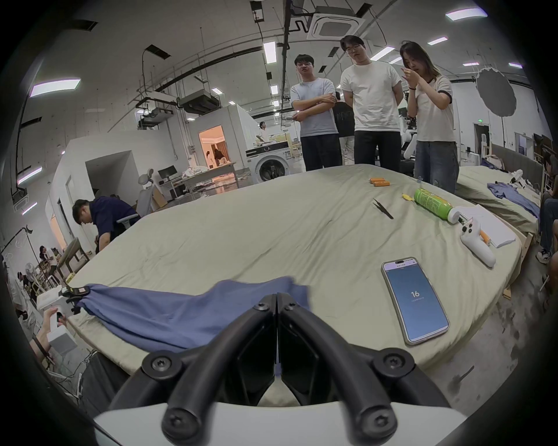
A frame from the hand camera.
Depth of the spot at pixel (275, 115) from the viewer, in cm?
around 742.4 cm
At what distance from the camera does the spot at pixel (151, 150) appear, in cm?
around 460.4 cm
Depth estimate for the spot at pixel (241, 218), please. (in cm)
around 61.2 cm
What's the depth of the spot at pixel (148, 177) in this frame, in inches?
around 59.8 in
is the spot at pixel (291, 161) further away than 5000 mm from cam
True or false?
false
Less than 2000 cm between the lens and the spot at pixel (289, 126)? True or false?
true
